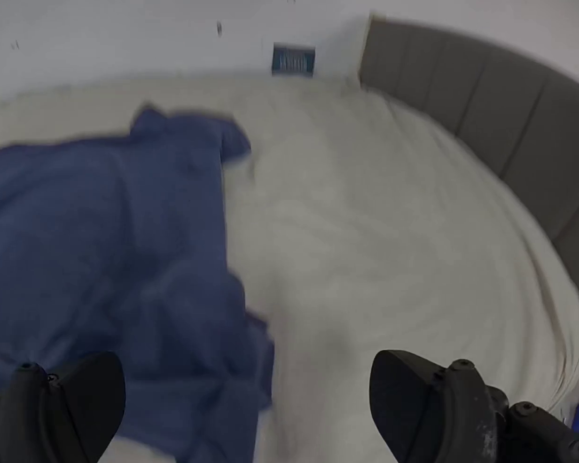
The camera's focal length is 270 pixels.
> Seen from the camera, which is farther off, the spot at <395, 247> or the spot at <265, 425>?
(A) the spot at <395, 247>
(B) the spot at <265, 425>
A
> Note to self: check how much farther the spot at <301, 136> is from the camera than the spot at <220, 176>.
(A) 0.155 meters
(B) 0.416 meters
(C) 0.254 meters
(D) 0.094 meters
A
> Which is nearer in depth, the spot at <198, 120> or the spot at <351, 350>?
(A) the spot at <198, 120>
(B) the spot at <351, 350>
B
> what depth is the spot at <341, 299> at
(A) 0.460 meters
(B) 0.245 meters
B
